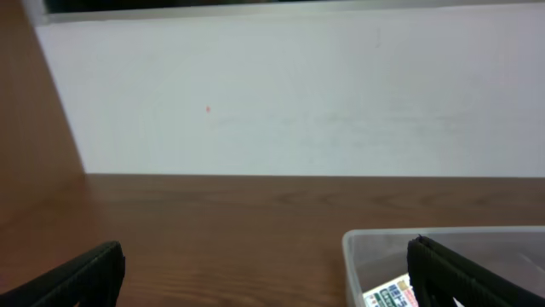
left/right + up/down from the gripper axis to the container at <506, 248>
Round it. Right: 29 centimeters and down: 18 centimeters
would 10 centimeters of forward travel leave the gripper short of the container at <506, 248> Yes
